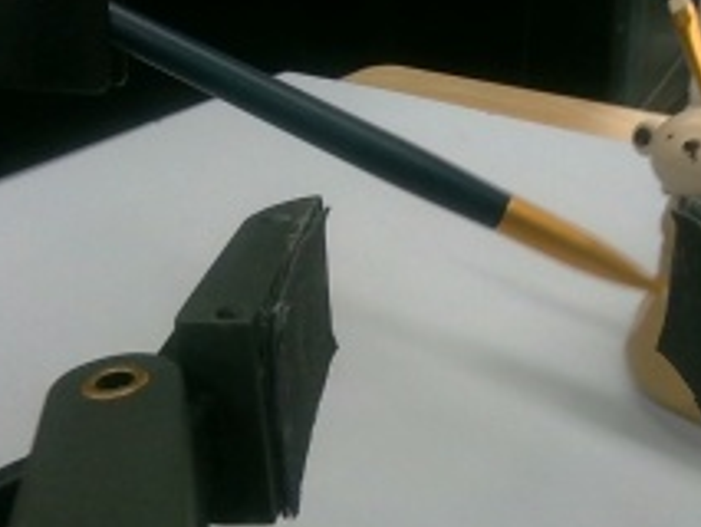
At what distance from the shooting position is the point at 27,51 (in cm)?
11.2

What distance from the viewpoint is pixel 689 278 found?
97 mm

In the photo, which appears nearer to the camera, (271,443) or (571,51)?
(271,443)

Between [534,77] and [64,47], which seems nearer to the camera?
[64,47]

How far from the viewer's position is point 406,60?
1.532 m

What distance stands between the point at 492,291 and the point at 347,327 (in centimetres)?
6.4

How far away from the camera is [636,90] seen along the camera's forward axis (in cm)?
168.9

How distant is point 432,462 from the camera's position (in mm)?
228

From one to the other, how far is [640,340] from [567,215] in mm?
133

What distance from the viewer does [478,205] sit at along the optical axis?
4.92 inches

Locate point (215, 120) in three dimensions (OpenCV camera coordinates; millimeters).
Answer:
(-91, -99, 516)

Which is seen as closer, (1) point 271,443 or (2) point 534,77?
(1) point 271,443

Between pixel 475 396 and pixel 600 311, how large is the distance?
70 millimetres

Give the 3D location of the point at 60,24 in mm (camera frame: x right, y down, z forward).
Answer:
(-42, -35, 112)

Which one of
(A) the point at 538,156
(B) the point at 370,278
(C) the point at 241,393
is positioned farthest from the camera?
(A) the point at 538,156

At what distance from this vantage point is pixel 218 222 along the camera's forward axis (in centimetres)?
38.8

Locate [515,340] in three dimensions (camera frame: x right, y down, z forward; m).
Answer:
(0.064, 0.030, 0.272)

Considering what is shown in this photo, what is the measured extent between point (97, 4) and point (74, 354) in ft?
0.717

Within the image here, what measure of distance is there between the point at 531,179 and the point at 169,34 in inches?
11.61

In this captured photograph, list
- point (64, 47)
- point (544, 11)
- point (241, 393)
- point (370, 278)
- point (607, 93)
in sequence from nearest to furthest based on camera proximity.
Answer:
point (241, 393) < point (64, 47) < point (370, 278) < point (544, 11) < point (607, 93)

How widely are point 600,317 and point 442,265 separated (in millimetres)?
79

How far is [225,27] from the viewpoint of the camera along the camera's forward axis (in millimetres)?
1314

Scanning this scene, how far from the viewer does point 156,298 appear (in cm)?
33.3
